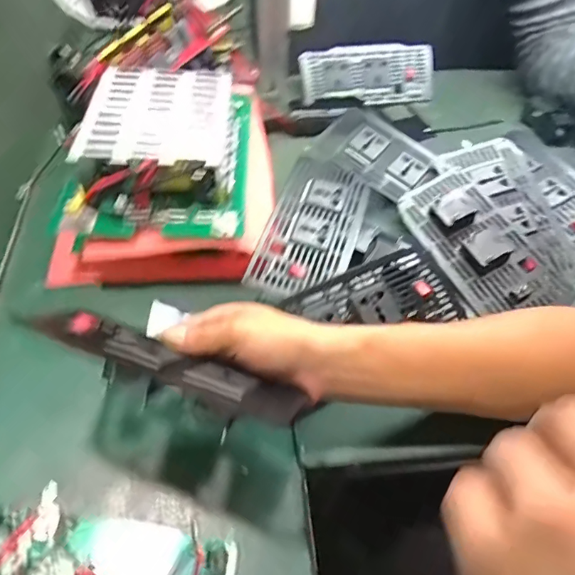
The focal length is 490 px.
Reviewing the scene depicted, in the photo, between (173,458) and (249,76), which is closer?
(173,458)

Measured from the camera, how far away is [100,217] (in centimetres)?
46.7

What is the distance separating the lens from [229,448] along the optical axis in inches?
15.32

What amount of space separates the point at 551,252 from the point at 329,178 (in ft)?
0.806

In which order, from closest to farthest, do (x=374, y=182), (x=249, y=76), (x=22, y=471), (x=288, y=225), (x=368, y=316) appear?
(x=22, y=471)
(x=368, y=316)
(x=288, y=225)
(x=374, y=182)
(x=249, y=76)

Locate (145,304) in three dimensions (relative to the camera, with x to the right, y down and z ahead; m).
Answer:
(-0.139, 0.017, 0.480)

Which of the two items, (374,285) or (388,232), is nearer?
(374,285)

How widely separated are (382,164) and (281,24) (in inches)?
9.73

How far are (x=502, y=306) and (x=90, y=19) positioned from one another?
80.1 centimetres

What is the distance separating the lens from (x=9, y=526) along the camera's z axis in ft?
1.139

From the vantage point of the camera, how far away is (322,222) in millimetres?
508

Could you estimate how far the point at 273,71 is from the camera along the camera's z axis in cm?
70.5

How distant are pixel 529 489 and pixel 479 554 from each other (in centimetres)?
2.8

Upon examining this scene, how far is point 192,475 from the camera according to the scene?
0.383 metres

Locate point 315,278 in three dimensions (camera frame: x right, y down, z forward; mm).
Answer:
(28, -9, 482)

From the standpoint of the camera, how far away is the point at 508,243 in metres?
0.503

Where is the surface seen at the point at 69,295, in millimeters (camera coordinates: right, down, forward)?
(-213, 8, 479)

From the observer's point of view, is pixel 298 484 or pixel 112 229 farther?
pixel 112 229

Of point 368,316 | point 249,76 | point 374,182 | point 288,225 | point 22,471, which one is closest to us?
point 22,471

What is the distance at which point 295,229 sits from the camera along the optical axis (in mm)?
501

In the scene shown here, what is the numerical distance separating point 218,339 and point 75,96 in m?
0.475

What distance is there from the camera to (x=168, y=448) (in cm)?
39.0

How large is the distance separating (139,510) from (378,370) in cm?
20.8
